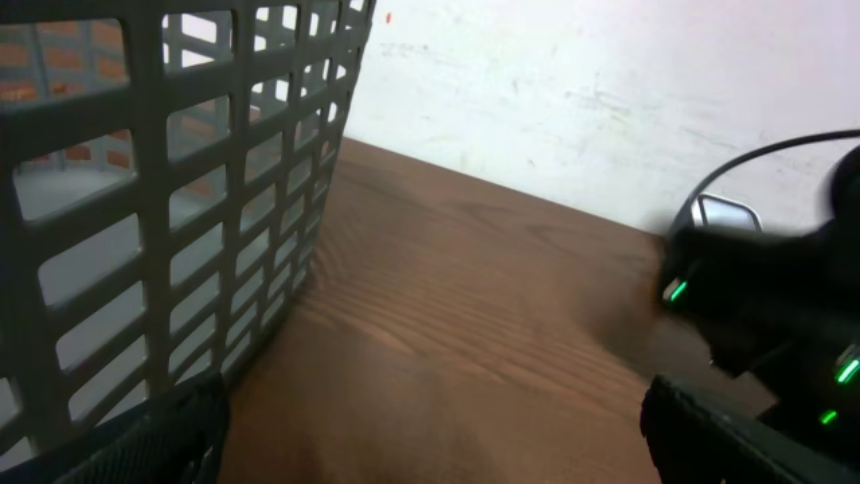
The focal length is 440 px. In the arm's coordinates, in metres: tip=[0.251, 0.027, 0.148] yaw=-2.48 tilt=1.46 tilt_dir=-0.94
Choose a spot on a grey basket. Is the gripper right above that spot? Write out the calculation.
Grey basket: at (175, 100)
Where the gripper would land: below the picture
Offset right in the picture ≈ -0.073 m
Offset up in the picture ≈ 0.046 m
Picture right, in the arm's axes = (cos(yaw), sin(yaw)) = (cos(-2.48), sin(-2.48)) = (-0.789, -0.614)
Picture up, in the arm's axes = (-sin(yaw), cos(yaw)) = (0.614, -0.789)
Move = offset right × picture right + offset up × picture up = -0.073 × (-0.789, -0.614) + 0.046 × (0.614, -0.789) = (0.086, 0.009) m
New position = tip + move = (0.251, 0.027) + (0.086, 0.009) = (0.337, 0.036) m
Distance to move = √(0.086² + 0.009²) = 0.086 m
Lined up (within 0.02 m)? 0.086 ≥ 0.02, so no
